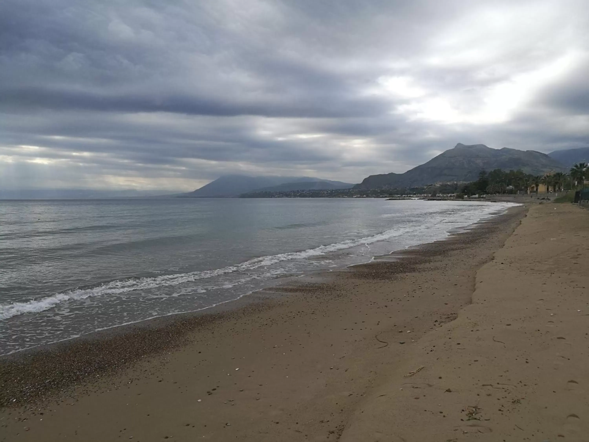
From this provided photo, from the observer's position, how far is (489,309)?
320 inches

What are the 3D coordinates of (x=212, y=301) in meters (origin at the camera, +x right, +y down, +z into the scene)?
(-2.79, 2.72, 11.59)

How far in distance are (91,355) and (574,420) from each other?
840 cm

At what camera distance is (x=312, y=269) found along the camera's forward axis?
16.4m

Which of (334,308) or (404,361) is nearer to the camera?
(404,361)

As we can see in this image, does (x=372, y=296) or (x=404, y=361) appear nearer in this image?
(x=404, y=361)

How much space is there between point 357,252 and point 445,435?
691 inches

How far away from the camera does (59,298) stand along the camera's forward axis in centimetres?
1202

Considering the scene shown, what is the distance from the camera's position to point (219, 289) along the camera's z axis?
13.1m

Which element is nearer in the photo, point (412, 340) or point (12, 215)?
point (412, 340)

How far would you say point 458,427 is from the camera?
3.76 meters

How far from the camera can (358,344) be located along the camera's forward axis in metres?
7.18

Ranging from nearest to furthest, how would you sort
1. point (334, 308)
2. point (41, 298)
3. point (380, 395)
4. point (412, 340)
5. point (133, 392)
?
point (380, 395)
point (133, 392)
point (412, 340)
point (334, 308)
point (41, 298)

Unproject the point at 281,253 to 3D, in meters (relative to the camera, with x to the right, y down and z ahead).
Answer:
(-0.82, 2.02, 21.38)

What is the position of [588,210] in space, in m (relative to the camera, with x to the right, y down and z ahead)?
(32.00, -1.18, 37.06)

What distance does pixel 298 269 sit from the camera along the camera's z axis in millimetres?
16547

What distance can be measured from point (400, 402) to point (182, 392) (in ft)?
11.5

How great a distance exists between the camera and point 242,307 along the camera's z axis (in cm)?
1058

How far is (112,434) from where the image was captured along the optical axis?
470 cm

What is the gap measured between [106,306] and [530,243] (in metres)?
20.8

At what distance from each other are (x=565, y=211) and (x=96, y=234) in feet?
164

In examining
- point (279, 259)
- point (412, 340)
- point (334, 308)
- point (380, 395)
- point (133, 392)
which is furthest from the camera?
point (279, 259)

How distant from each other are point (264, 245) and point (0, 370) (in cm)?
1870
